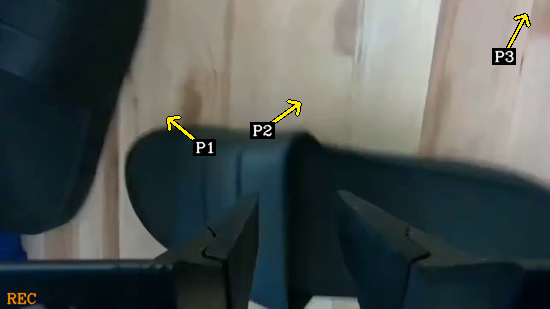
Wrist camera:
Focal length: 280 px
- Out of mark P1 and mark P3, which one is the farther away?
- Mark P1
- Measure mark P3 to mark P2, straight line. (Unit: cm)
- 12.7cm
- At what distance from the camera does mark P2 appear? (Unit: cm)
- 18.0cm
